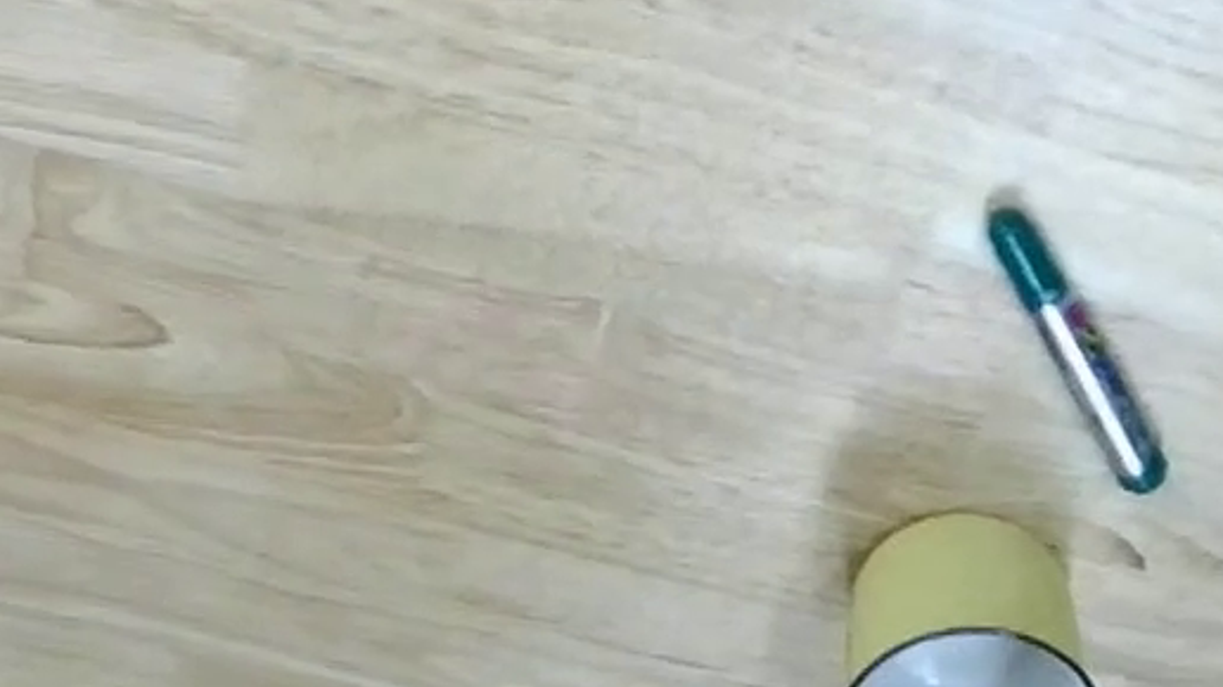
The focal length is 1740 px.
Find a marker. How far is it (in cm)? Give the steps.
Pixel: (1053, 302)
Edges: (1000, 205), (1153, 489)
Span in pixels = sqrt((1153 - 1000)^2 + (489 - 205)^2) = 323 px
Real span ≈ 12.0 cm
Depth = focal length * real span / span in pixels = 1740 * 12.0 / 323 = 64.6 cm
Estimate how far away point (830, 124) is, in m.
0.58
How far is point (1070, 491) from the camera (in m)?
0.66
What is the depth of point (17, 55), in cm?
56.5
